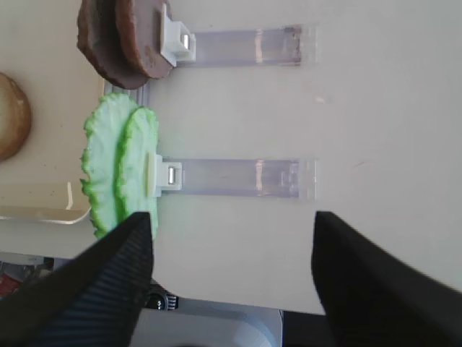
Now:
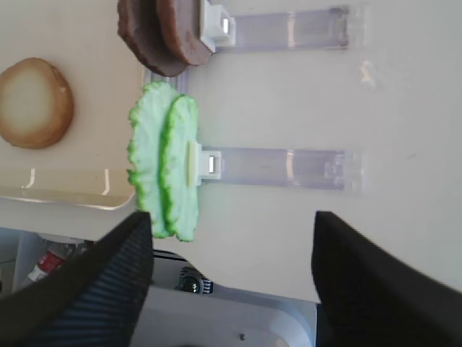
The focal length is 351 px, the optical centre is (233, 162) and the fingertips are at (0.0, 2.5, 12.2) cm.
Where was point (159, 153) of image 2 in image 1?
[115, 163]
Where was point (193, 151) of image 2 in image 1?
[152, 162]
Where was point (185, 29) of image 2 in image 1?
[145, 43]
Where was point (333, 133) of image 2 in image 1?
[288, 143]
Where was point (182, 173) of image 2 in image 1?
[140, 184]
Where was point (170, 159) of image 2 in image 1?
[126, 169]
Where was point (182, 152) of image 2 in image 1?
[141, 163]
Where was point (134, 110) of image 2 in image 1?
[90, 120]
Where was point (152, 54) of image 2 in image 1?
[112, 67]
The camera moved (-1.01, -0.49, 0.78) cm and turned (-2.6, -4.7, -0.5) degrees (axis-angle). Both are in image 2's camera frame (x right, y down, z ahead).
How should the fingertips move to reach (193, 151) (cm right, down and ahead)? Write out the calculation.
In image 1: (152, 162)
Lens distortion: small, but the parallax is too slight for a reliable depth
Estimated depth ≈ 28.7 cm
Right of the camera = (x - centre x) · depth / focal length = (193 - 233) · 28.7 / 351 = -3.3 cm
Down from the camera = (y - centre y) · depth / focal length = (151 - 162) · 28.7 / 351 = -0.9 cm
Offset = (right, down, depth) - fingertips = (-3.3, -0.9, 28.7) - (0.0, 2.5, 12.2) = (-3.3, -3.4, 16.5) cm
Between the fingers? no
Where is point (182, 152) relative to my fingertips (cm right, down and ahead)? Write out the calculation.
In image 1: (141, 163)
Lens distortion: small
With the camera's turn undone = (141, 163) rotated by (2.6, 4.7, 0.5) degrees = (171, 147)
Disparity in x = 171 - 182 = -11 px
Pixels from centre = 171 - 233 = -62 px
Depth = (focal length · move right - pixels from centre · move ahead) / disparity = (351 · (-1.01) - (-62) · 0.78) / (-11) = (-354.51 - (-48.36)) / (-11) = -306.15 / (-11) = 27.8 cm
Right of the camera = (x - centre x) · depth / focal length = (182 - 233) · 27.8 / 351 = -4.0 cm
Down from the camera = (y - centre y) · depth / focal length = (152 - 162) · 27.8 / 351 = -0.8 cm
Offset = (right, down, depth) - fingertips = (-4.0, -0.8, 27.8) - (0.0, 2.5, 12.2) = (-4.0, -3.3, 15.6) cm
Between the fingers? no
